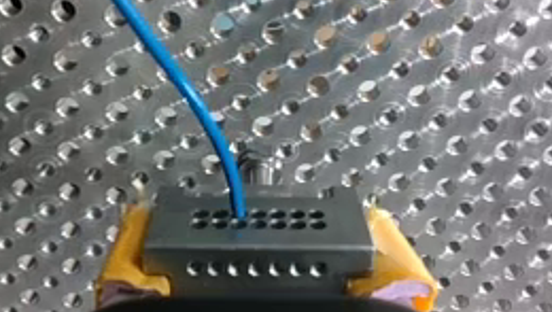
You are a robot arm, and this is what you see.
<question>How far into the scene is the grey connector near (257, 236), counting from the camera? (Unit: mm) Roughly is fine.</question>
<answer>118 mm</answer>
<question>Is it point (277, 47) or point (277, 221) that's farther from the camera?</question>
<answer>point (277, 47)</answer>
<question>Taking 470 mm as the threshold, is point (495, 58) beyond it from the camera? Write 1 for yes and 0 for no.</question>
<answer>0</answer>
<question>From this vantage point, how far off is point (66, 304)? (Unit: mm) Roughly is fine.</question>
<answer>307 mm</answer>
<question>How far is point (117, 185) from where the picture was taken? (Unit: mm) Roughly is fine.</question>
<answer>276 mm</answer>
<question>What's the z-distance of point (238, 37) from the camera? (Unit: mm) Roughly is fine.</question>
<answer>246 mm</answer>
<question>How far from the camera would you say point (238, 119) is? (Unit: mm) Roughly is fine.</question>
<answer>263 mm</answer>
